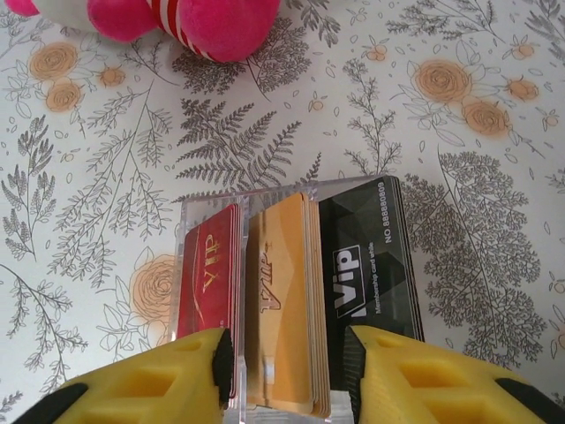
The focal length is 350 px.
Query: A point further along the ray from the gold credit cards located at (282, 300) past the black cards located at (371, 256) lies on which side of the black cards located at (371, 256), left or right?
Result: Right.
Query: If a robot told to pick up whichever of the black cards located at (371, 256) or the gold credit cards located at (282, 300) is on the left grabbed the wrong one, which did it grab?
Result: The black cards.
